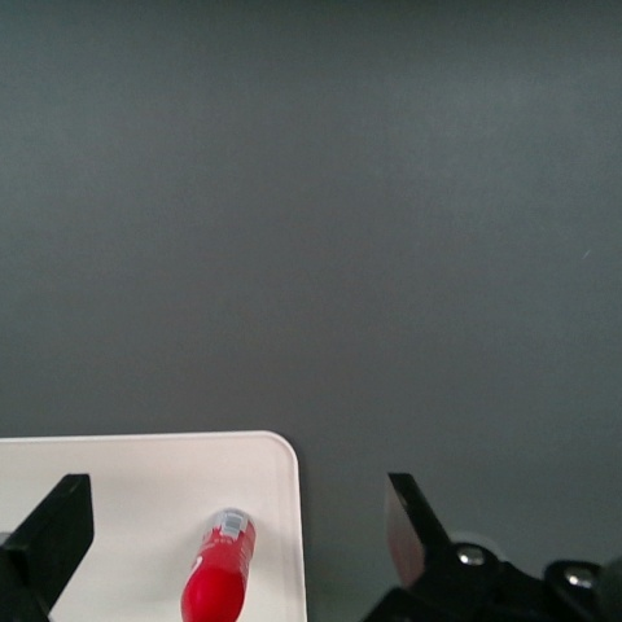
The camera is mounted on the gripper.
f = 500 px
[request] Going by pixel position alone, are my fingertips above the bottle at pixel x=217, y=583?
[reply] Yes.
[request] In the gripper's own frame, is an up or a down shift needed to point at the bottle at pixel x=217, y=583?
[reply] It's down.
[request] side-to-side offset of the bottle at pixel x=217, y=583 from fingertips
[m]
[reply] Maybe 0.028 m to the left.
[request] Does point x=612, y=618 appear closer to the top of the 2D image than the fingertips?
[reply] No.
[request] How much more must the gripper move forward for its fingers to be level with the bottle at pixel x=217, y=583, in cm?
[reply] Approx. 19.9 cm.
